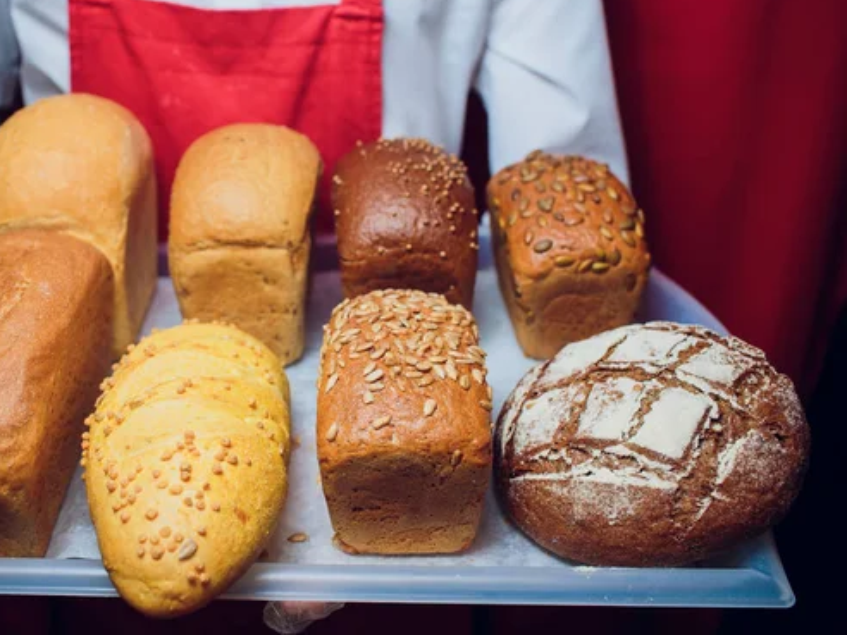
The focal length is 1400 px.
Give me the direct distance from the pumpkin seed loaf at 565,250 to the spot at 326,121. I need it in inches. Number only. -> 8.4
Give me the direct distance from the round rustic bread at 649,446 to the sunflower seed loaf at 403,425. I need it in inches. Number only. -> 5.3
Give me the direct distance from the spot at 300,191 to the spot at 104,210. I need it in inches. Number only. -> 5.1
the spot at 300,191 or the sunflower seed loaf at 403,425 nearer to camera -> sunflower seed loaf at 403,425
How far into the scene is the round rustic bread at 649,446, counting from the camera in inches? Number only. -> 30.3
